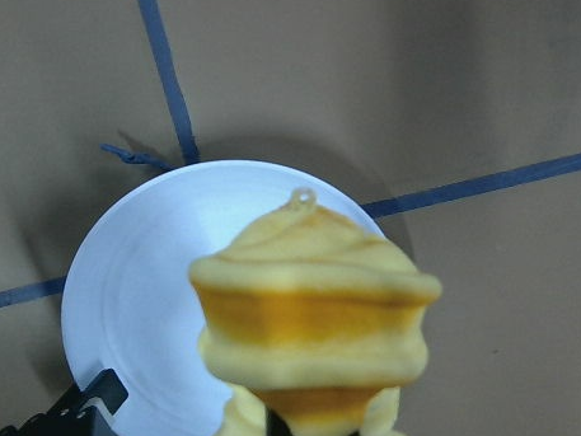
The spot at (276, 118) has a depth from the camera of 33.9 cm.
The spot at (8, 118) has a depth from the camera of 33.6 cm.
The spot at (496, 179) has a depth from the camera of 35.0 cm.
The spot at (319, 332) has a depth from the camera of 13.6 cm.
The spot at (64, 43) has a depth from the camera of 32.6 cm.
